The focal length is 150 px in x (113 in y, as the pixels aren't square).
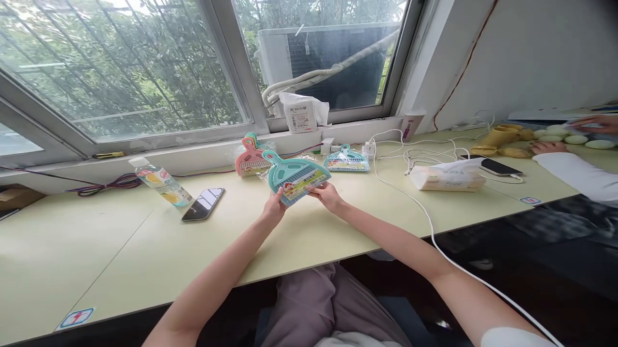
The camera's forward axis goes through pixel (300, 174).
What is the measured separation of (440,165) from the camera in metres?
0.42

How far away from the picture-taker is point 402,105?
76.9 cm

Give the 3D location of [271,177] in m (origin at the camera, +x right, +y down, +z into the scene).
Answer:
(-0.077, 0.011, 0.409)

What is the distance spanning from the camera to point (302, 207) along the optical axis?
1.310 ft

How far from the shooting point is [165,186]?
444 mm

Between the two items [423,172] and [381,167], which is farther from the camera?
[381,167]

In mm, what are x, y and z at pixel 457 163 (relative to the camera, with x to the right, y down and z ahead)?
(418, -38, 407)

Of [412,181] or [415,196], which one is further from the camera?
[412,181]

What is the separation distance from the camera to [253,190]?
607 mm

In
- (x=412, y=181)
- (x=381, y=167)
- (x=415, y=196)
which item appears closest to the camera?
(x=415, y=196)

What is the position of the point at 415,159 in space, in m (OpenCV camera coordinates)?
(0.470, -0.079, 0.628)

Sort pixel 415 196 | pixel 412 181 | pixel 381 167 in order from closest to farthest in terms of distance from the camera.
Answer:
pixel 415 196 → pixel 412 181 → pixel 381 167

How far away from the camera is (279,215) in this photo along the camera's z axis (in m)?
0.37

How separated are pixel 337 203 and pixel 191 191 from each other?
21.68 inches

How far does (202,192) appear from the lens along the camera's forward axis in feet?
1.88

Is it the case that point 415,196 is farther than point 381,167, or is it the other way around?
point 381,167

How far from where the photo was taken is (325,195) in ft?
1.25

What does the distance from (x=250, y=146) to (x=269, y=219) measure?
368mm

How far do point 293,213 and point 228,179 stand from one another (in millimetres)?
389

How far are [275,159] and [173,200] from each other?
14.72 inches

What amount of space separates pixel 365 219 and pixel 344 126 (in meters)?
0.59

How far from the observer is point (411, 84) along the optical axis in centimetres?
69.0

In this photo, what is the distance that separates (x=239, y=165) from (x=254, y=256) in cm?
41.6
